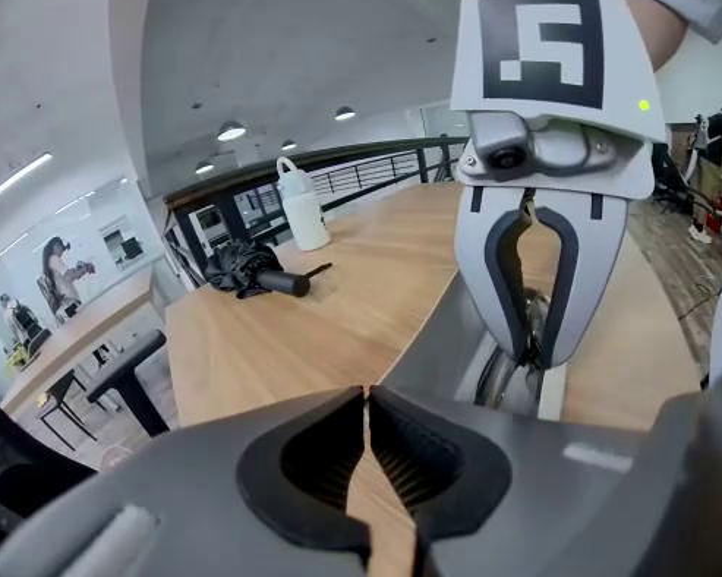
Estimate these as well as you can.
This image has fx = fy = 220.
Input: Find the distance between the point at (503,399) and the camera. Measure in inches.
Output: The camera is 5.3 inches from the point at (503,399).
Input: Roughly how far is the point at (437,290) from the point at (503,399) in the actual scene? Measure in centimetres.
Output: Looks like 14.8 centimetres.
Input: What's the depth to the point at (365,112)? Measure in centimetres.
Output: 506.6 centimetres.
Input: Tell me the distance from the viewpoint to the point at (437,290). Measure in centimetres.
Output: 26.0 centimetres from the camera.
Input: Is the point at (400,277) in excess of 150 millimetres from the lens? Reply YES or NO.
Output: YES
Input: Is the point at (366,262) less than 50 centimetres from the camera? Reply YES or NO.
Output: YES
